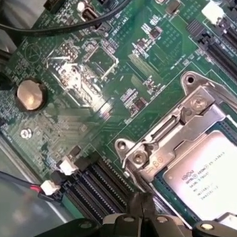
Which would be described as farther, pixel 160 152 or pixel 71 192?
pixel 71 192

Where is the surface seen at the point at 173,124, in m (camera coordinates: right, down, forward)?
(0.031, 0.003, 0.148)

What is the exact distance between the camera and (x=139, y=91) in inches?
6.25

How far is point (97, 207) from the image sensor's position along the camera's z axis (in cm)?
17.3

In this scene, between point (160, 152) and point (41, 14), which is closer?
point (160, 152)

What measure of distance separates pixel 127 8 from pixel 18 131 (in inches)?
4.35

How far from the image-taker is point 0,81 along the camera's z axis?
0.173 metres

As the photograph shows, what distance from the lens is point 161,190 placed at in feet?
0.518

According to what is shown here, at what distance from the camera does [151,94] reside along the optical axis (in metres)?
0.157

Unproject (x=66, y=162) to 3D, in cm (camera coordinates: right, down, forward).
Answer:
(-3.1, 2.7, 15.9)

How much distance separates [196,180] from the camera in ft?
0.481

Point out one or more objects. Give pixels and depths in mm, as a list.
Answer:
- small silver square cpu (223,175): 142 mm
- dark metal-framed socket (200,108): 143 mm

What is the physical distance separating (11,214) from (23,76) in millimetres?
90

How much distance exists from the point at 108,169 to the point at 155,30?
88mm

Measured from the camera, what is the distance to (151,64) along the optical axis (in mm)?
155

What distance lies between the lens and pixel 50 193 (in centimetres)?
16.5

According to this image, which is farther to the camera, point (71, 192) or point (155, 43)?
point (71, 192)

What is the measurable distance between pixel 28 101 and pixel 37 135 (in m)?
0.025
